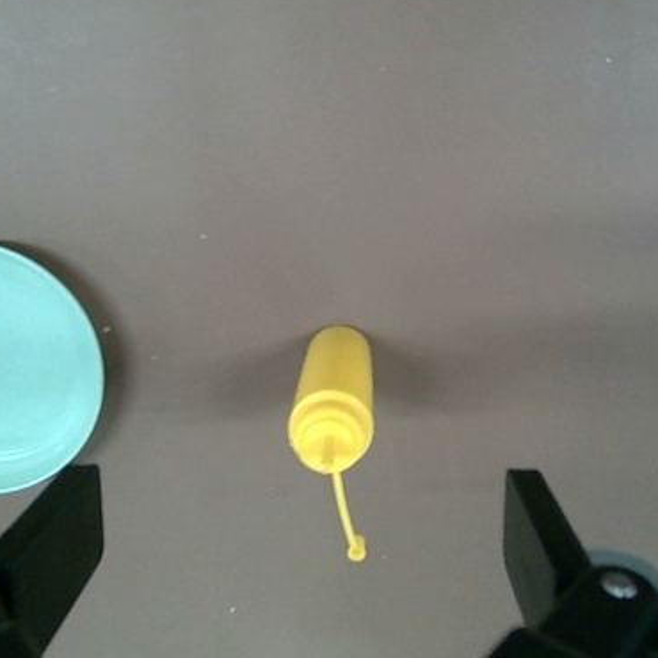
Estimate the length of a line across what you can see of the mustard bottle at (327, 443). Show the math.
Real span ~ 4.6 cm
Edge pixels: (290, 443), (372, 443)
Span in pixels = 372 - 290 = 82 px
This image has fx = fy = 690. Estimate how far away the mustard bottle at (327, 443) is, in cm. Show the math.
Depth = focal length * real span / span in pixels = 690 * 4.6 / 82 = 38.7 cm
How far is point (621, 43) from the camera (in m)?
0.482
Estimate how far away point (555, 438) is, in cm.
53.4
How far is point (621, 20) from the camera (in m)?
0.480
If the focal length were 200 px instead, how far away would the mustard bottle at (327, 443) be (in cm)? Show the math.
Depth = focal length * real span / span in pixels = 200 * 4.6 / 82 = 11.2 cm
